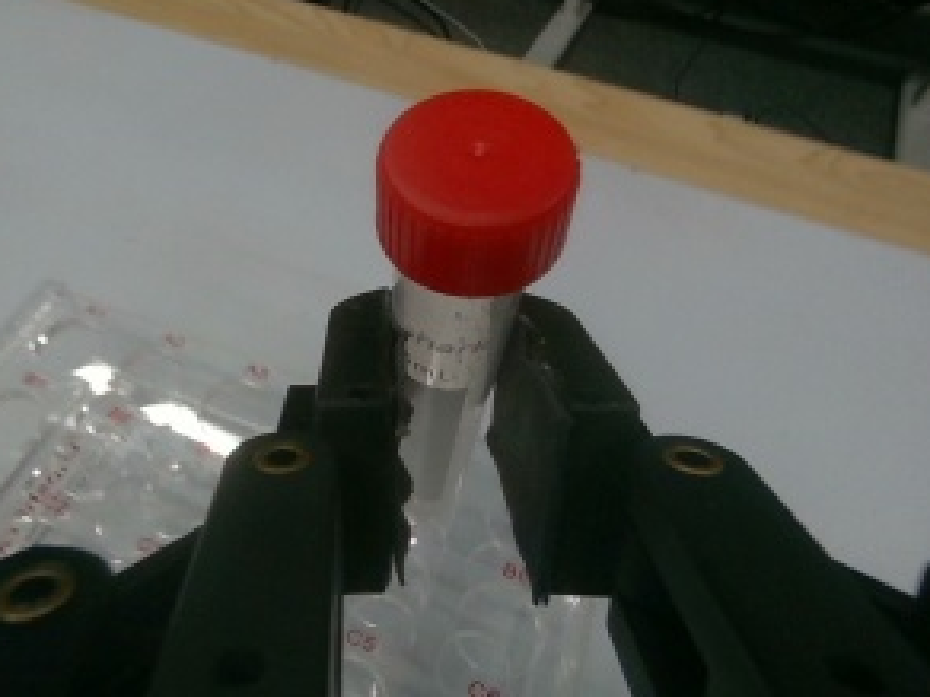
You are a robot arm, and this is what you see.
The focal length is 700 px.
The red cap width? Answer: Probably around 0.019 m.
Please tell me the depth of the red cap as seen from the camera. Answer: I'd estimate 0.070 m.
